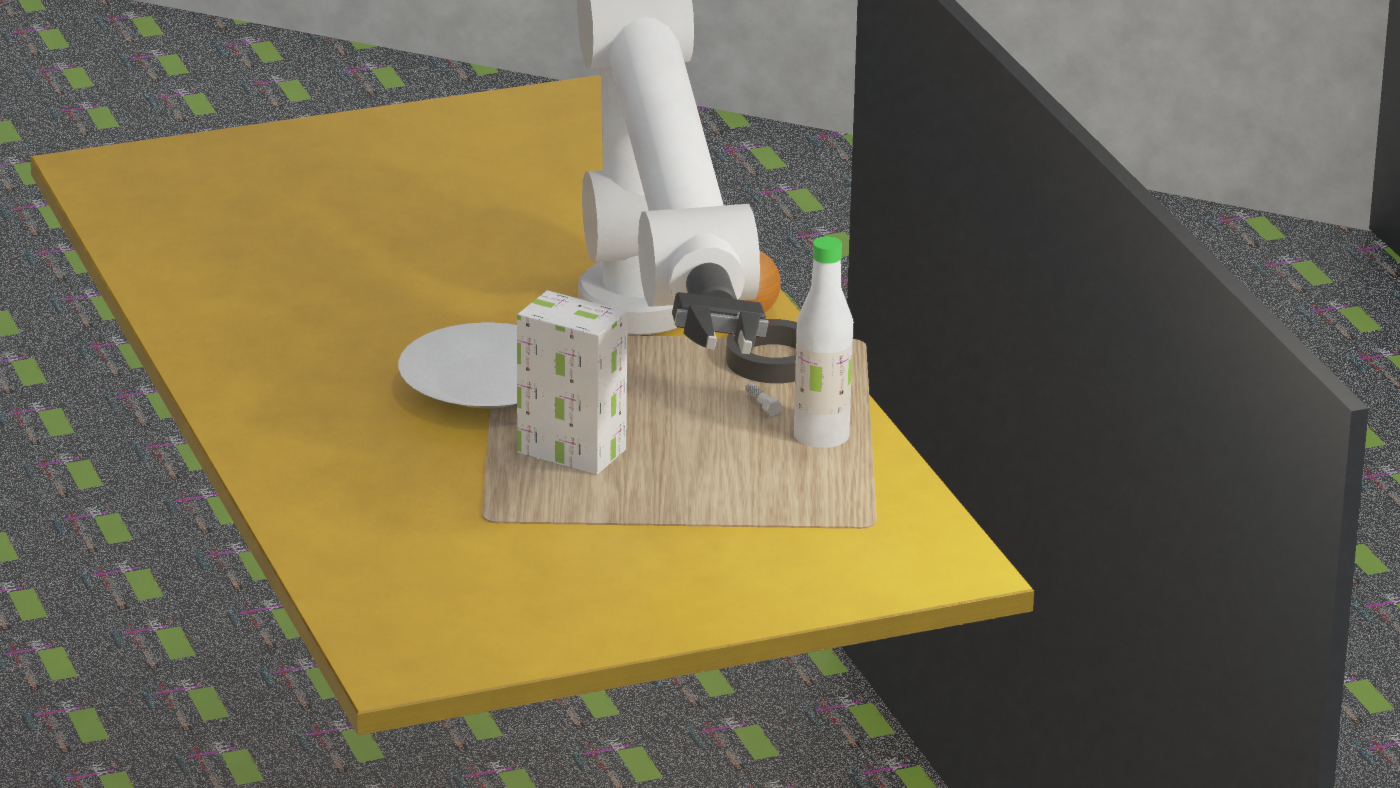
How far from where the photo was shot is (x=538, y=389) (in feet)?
17.468

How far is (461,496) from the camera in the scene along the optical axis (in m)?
5.296

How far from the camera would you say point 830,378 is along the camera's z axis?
5357 mm

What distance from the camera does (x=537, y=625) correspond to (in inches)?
199.54

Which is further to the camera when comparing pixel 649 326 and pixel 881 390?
pixel 881 390

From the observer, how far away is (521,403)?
210.38 inches

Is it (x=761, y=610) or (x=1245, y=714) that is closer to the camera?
(x=761, y=610)

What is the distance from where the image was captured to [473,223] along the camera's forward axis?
5.858 meters

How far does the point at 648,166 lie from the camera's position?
17.660ft

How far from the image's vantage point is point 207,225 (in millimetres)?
5843

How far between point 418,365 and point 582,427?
278 millimetres

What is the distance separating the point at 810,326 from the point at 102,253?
0.921m

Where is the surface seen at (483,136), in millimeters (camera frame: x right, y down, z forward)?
(-261, -310, 6064)

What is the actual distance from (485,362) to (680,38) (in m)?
0.416

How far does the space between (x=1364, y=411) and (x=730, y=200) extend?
9.325 ft

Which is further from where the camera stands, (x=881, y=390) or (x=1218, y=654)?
(x=881, y=390)

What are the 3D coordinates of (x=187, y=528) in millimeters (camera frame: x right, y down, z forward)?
(-713, 187, 7002)
